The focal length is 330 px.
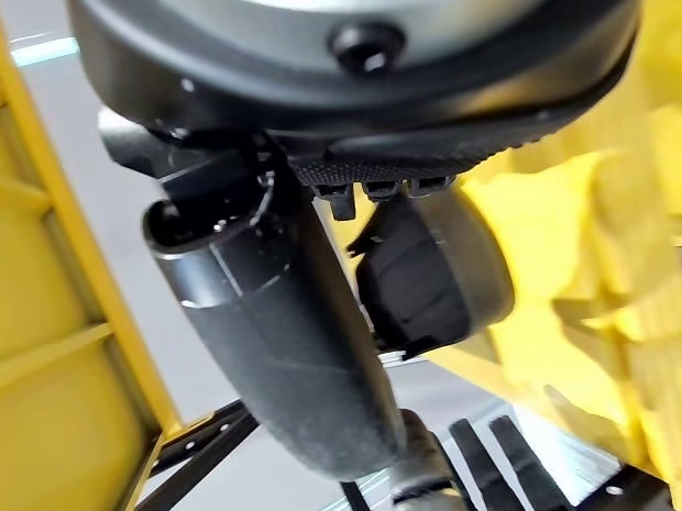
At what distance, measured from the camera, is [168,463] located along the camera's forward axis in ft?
1.42

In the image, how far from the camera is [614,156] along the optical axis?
0.551ft

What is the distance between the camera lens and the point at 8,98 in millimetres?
457

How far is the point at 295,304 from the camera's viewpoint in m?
0.06

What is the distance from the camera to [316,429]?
0.253ft

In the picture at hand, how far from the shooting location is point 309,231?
6.5 cm

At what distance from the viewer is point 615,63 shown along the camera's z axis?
2.07 inches

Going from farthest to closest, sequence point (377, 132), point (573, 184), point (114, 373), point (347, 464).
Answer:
point (114, 373), point (573, 184), point (347, 464), point (377, 132)

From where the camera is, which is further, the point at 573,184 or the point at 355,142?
the point at 573,184

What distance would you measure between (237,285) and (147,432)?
1.808 ft

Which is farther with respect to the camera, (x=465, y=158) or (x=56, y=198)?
(x=56, y=198)

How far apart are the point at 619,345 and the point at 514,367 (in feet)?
0.30

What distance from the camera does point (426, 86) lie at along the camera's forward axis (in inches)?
1.87

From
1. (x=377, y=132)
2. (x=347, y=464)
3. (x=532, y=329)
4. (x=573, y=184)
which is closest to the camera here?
(x=377, y=132)

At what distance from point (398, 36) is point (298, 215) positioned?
32 millimetres

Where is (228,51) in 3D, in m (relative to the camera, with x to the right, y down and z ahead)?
(-0.015, -0.027, 0.045)

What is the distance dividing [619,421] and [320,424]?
0.676 feet

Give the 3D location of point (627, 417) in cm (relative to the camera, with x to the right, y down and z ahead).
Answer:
(16.2, 9.1, 18.2)

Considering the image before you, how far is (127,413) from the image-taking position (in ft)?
1.47

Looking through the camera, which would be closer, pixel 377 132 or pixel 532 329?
pixel 377 132

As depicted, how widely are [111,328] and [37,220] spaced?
0.556 feet

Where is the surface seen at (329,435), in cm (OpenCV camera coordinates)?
(-0.3, 4.3, 7.8)

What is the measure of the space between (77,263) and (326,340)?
55.1 centimetres
